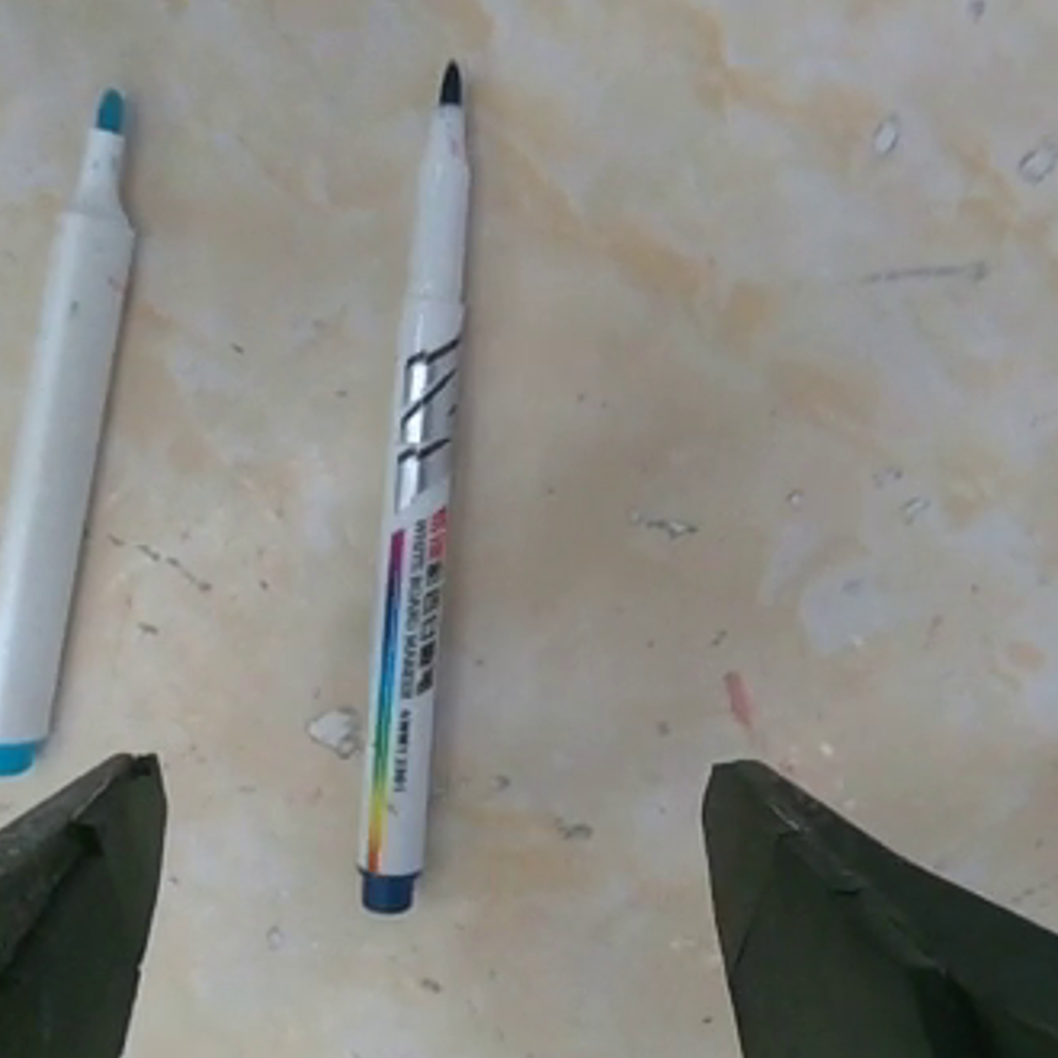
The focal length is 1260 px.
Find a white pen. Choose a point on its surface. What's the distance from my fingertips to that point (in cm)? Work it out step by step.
Where the fingertips would meet: at (439, 777), depth ≈ 14.9 cm
White pen: at (431, 322), depth ≈ 19.9 cm
Forward = object depth − fingertip depth = 19.9 − 14.9 = 5.0 cm
Right of the fingertips ≈ -0.3 cm
Down from the fingertips ≈ -6.5 cm
Distance = √(forward² + right² + down²) = √(5.0² + (-0.3)² + (-6.5)²) = 8.2 cm
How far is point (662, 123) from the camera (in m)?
0.196
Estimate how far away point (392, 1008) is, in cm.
22.1
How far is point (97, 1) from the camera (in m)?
0.198
